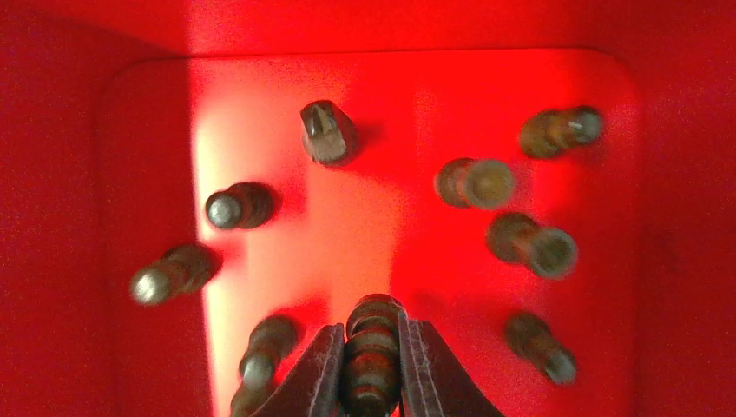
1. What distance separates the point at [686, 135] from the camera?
11 cm
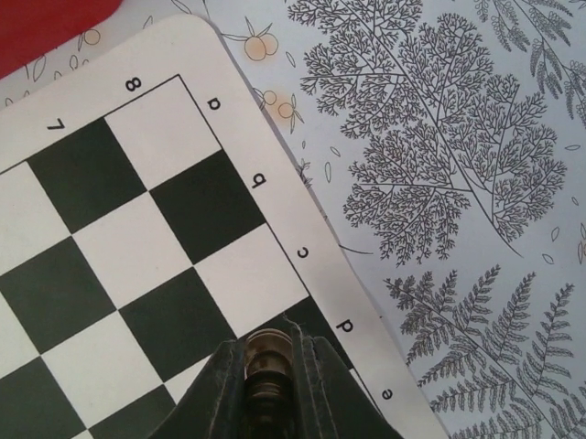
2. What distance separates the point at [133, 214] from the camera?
16 cm
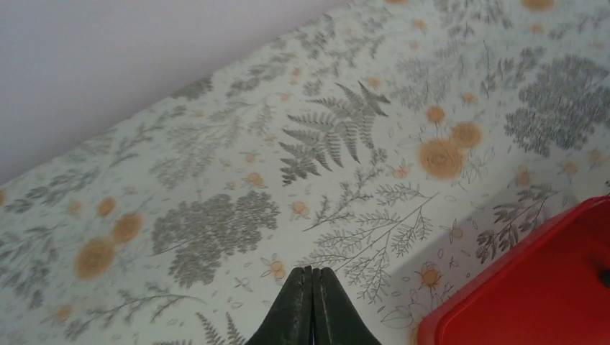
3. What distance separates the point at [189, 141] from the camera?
36 cm
